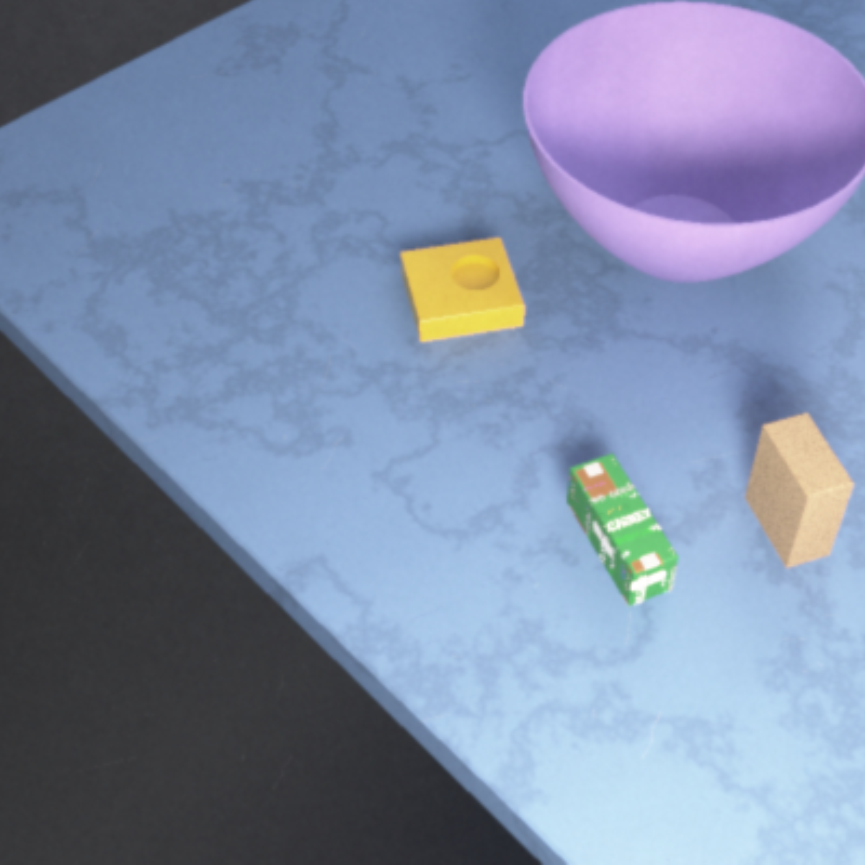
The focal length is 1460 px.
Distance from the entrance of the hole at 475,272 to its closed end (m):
0.007
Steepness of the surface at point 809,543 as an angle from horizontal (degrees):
90
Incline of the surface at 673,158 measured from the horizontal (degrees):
49
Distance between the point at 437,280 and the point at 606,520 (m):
0.219
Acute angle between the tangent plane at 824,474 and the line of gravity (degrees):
90
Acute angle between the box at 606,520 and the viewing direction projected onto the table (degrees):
22
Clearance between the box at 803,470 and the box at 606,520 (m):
0.066
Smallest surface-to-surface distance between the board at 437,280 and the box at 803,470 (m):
0.184
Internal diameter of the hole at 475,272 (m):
0.032
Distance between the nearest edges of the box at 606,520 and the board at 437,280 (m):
0.137
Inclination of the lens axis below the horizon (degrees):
51
